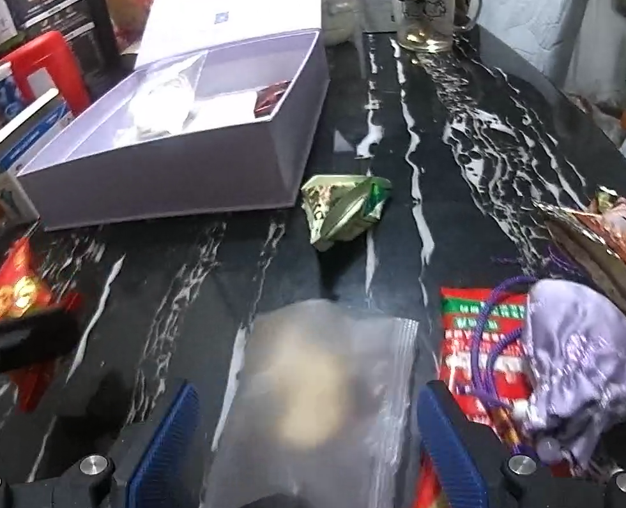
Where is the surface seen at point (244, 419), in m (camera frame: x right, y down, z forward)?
(-0.027, 0.065, 0.143)

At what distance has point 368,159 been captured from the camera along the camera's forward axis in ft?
0.859

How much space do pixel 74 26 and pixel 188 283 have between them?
44.8 cm

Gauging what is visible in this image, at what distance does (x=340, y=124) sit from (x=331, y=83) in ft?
0.350

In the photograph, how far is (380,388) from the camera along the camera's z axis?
0.145m

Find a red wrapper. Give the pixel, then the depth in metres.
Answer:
(462, 341), 0.141 metres

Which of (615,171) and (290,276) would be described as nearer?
(290,276)

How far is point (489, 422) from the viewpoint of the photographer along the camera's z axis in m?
0.114

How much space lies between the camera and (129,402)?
155 mm

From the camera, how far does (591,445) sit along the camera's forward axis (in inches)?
3.20

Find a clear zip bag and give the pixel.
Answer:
[316,404]

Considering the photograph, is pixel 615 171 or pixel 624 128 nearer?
pixel 615 171

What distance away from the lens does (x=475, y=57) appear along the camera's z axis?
1.345 ft

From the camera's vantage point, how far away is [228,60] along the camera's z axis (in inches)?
14.96

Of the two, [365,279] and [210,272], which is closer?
[365,279]

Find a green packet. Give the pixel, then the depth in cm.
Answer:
(345, 207), 19.3 cm

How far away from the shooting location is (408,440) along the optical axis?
0.127 metres

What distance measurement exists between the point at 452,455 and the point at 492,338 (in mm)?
70

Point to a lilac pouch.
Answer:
(582, 355)

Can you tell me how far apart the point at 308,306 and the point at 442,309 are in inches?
2.39

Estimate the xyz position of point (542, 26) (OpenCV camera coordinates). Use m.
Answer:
(0.389, -0.395, 0.504)
